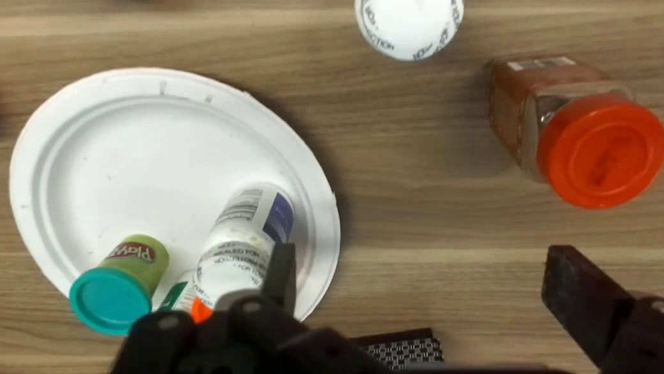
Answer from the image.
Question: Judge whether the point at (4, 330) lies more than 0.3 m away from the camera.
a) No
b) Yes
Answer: b)

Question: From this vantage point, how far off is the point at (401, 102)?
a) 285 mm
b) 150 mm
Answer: a)

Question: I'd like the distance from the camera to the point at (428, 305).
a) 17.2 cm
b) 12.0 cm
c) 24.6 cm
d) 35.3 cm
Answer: d)

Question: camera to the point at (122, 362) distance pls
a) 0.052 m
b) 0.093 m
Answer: b)

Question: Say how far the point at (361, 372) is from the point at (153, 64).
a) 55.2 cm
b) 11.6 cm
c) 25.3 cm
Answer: c)

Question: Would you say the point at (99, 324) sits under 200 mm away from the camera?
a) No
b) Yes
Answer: a)

